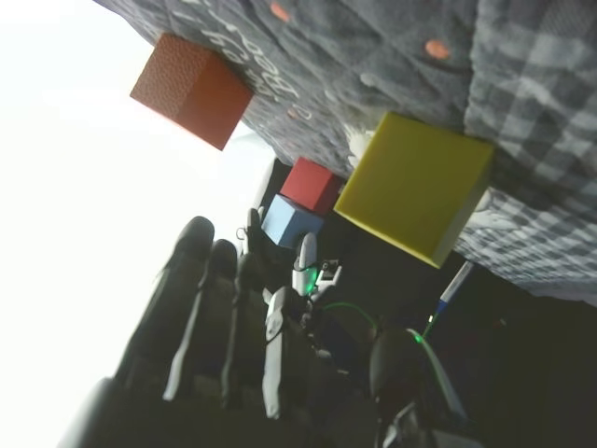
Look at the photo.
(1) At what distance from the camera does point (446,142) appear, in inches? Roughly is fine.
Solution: Around 5 inches.
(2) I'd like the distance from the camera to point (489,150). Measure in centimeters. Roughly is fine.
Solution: I'd say 12 centimeters.
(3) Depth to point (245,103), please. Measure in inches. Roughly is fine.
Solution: About 9 inches from the camera.
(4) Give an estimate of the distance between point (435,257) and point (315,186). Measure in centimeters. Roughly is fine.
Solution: Somewhere around 30 centimeters.
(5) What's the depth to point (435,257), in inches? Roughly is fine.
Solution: About 5 inches.
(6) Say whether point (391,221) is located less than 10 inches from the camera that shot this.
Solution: Yes.
